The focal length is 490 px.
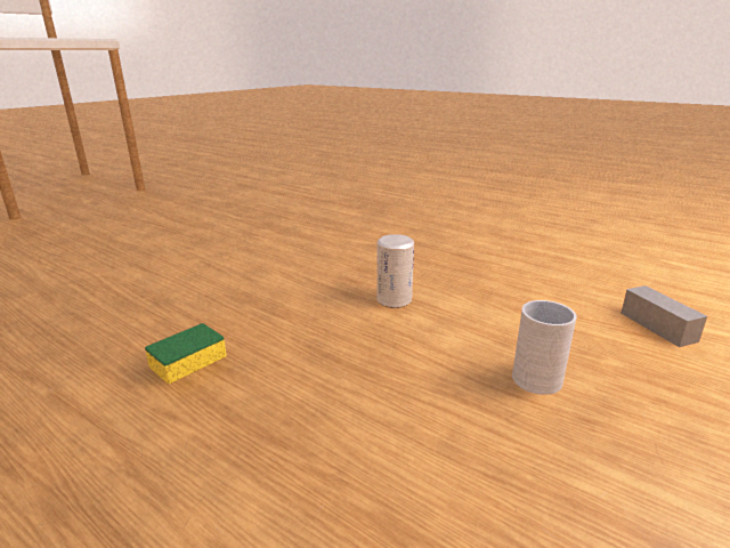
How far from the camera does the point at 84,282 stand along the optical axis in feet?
3.266

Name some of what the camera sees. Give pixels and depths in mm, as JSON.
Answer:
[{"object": "can", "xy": [395, 271], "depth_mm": 857}, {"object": "mug", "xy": [543, 346], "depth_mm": 639}, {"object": "block", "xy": [664, 315], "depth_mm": 790}, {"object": "sponge", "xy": [185, 352], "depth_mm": 700}]

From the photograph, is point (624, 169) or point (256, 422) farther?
point (624, 169)

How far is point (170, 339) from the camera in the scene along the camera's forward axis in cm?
73.0

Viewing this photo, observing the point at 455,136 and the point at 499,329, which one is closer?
the point at 499,329

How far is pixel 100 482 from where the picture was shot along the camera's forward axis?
1.757 ft

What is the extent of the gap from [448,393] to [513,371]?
0.103 m

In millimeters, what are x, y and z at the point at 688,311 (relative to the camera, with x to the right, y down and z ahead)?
(517, 59, 781)

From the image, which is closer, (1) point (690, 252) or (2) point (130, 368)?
(2) point (130, 368)

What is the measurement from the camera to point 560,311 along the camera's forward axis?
2.217 feet

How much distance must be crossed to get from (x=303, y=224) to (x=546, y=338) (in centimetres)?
82.7

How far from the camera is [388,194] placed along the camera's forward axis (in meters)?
1.588

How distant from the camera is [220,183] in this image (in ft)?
5.678

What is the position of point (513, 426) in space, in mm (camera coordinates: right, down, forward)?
(187, 191, 613)

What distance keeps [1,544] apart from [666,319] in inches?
35.93

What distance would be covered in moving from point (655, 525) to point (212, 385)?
1.809 ft

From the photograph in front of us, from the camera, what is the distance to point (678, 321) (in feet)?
2.520

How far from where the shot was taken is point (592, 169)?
1.908 metres
